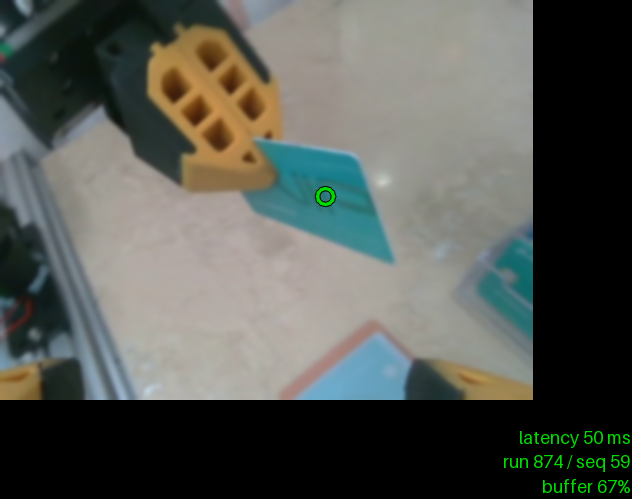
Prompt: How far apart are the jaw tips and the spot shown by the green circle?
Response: 77mm

